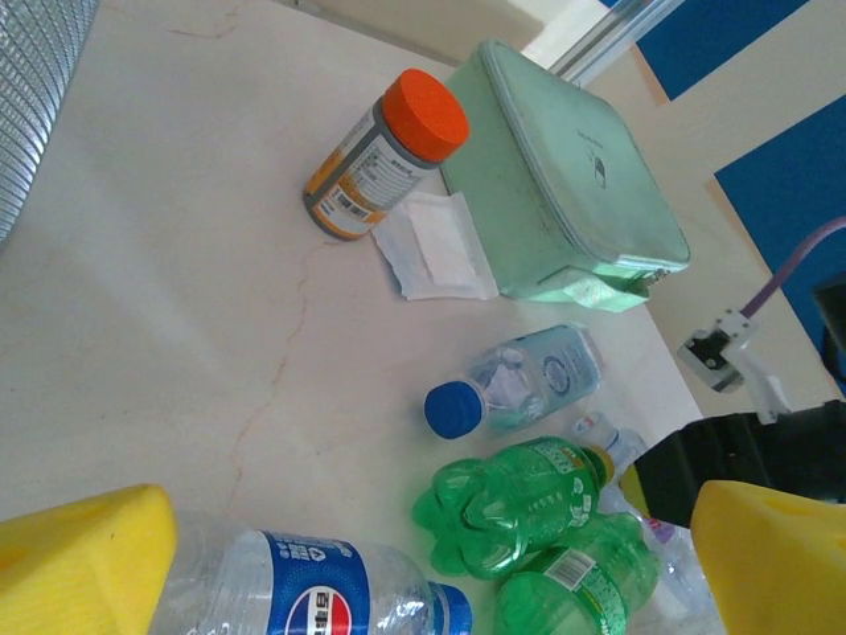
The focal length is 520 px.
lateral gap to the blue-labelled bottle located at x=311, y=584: 43 mm left
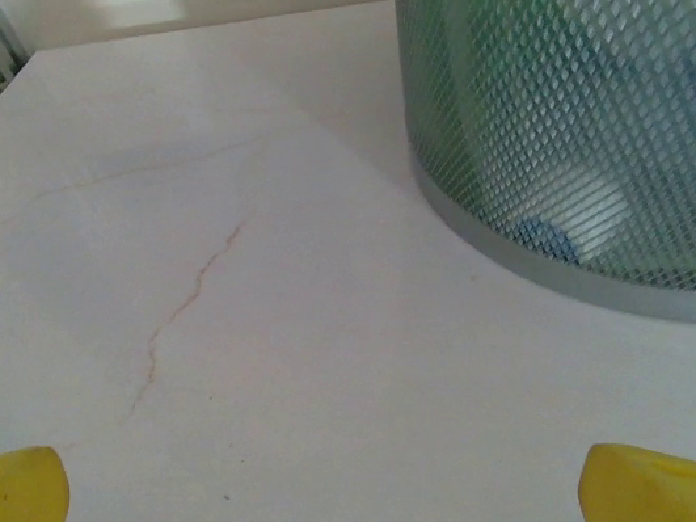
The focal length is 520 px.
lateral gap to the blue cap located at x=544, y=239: 76 mm right
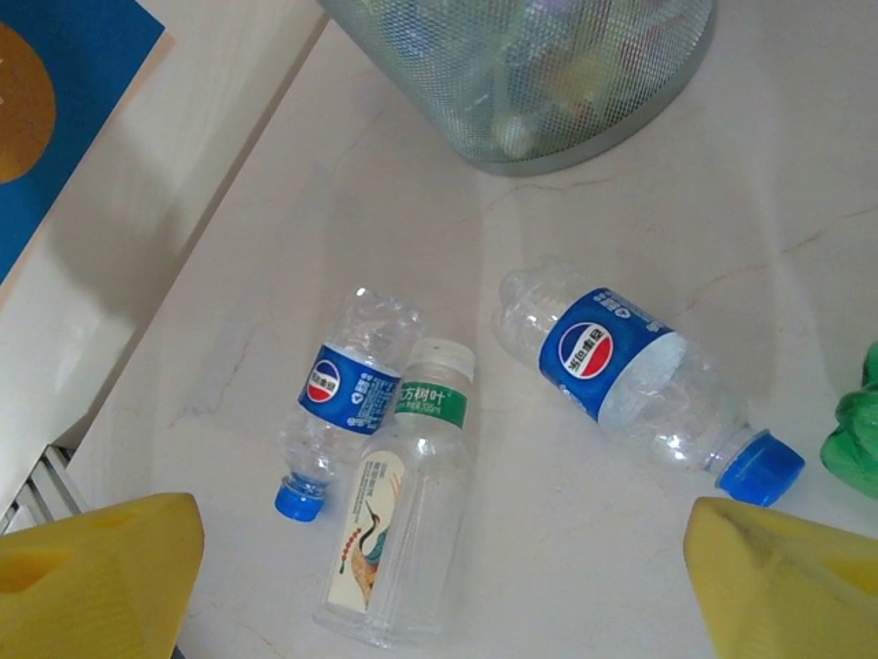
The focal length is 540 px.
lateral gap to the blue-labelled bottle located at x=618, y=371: 77 mm right
